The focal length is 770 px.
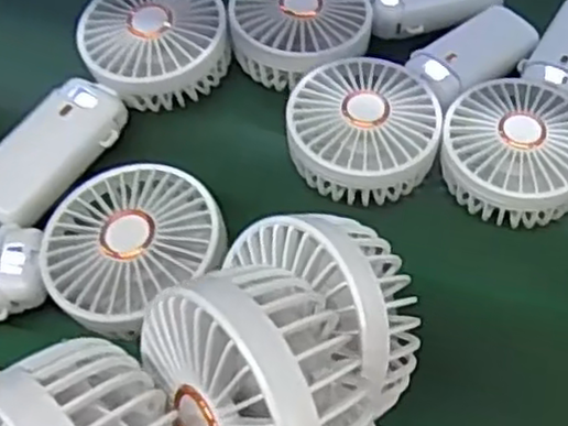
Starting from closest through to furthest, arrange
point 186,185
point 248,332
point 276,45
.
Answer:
point 248,332 → point 186,185 → point 276,45

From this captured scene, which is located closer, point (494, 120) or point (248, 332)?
point (248, 332)

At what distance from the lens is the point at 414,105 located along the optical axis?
1.443ft

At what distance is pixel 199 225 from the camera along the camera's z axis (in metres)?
0.411

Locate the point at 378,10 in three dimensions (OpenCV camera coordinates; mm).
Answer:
(61, -132, 489)

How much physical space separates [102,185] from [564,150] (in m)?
0.251

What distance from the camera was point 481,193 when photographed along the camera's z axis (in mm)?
408

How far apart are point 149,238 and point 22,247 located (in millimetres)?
66

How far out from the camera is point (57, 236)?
421 millimetres

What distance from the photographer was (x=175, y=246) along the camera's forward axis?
15.98 inches

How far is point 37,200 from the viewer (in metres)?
0.447

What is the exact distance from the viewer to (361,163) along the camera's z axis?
0.418 meters

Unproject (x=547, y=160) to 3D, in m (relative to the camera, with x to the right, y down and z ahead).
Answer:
(0.145, -0.029, 0.410)

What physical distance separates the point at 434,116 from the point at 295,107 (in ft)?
0.262

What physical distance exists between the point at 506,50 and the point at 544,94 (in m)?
0.053

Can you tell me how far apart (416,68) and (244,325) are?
27.2 centimetres

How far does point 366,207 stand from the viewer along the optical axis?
440 mm

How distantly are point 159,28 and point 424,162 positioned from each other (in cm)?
18.6

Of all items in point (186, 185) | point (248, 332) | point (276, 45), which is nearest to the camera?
point (248, 332)

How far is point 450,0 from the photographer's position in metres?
0.495

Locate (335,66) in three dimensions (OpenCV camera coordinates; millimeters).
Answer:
(31, -88, 456)

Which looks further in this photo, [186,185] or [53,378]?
[186,185]
